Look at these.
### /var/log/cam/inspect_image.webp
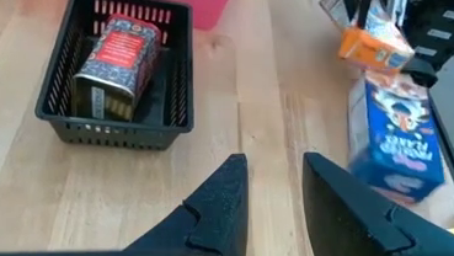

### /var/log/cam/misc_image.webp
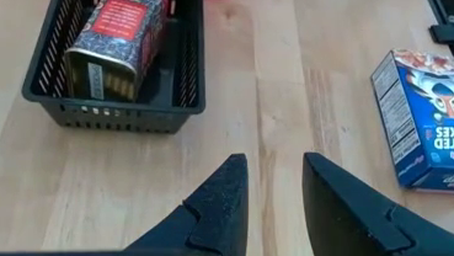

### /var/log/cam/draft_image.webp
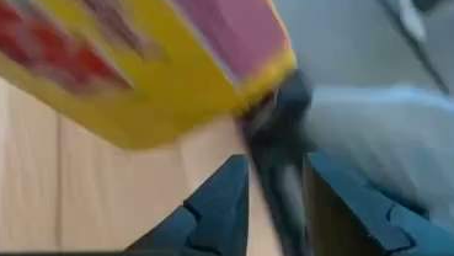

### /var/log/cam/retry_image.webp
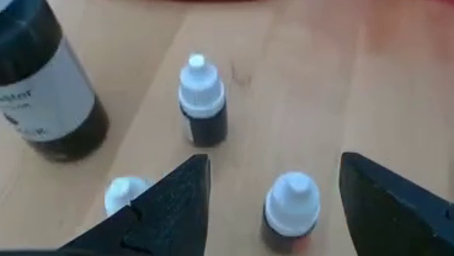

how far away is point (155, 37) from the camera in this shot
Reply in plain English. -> Maybe 21.0 centimetres.
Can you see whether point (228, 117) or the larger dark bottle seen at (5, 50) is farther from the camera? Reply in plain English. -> Point (228, 117) is the farther one.
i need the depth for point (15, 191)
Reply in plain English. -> I'd say 17.1 centimetres.
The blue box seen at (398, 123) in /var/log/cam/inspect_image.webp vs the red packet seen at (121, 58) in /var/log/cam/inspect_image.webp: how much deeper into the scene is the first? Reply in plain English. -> About 7.0 centimetres.
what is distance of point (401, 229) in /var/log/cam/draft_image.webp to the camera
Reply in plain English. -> 6.6 centimetres.
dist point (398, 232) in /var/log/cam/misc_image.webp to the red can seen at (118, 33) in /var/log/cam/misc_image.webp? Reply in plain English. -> Approximately 23.2 centimetres.
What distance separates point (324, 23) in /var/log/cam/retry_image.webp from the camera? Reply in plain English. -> It's roughly 20.9 centimetres from the lens.
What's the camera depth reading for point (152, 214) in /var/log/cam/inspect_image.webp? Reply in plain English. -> Around 31.3 centimetres.
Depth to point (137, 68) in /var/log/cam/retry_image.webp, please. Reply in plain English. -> Roughly 20.0 centimetres from the viewpoint.
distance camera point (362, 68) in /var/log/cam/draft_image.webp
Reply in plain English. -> About 182.1 centimetres.
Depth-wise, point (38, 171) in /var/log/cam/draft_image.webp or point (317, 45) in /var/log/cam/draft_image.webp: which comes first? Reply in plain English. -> Point (38, 171) in /var/log/cam/draft_image.webp sits closer.
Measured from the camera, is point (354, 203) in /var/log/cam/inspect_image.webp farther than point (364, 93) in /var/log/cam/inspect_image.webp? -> nope
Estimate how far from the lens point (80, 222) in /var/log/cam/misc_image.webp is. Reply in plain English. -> Roughly 25.8 centimetres from the viewpoint.
